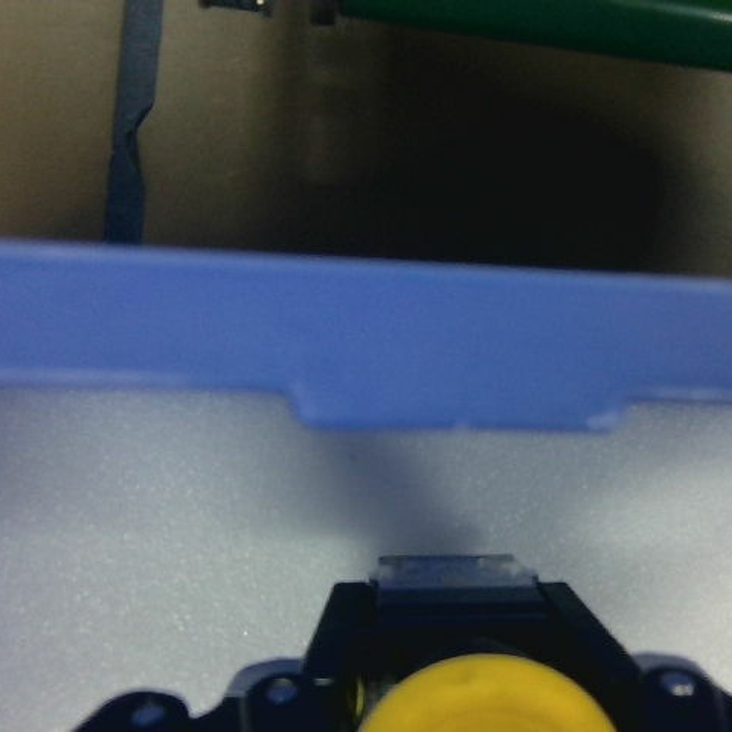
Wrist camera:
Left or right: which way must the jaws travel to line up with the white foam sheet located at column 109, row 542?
left
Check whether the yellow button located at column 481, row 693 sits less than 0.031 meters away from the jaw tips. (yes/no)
no
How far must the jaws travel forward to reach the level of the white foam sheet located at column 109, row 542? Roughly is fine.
approximately 1 centimeter
